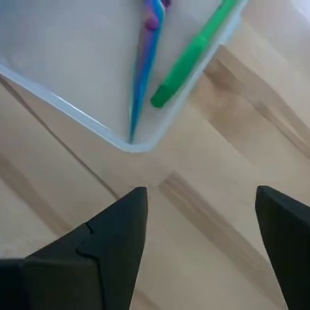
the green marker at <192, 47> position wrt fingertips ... Left: 0 in / up: 2 in / forward: 5 in
